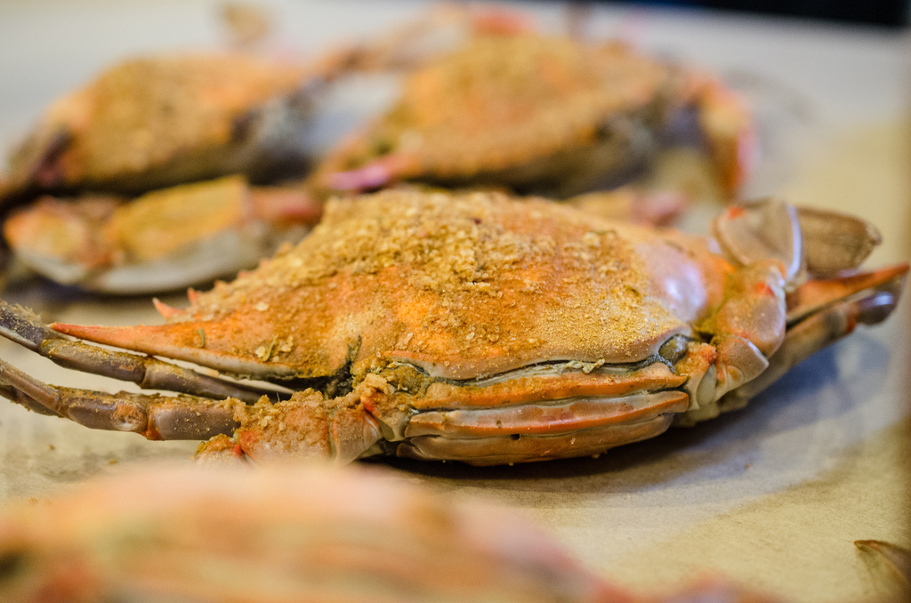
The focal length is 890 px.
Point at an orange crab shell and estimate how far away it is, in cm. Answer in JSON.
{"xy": [444, 295], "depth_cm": 16.0}
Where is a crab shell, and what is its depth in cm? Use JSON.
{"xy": [538, 118], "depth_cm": 25.5}
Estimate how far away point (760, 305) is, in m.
0.167
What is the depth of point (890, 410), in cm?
18.8
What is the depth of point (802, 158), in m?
0.292
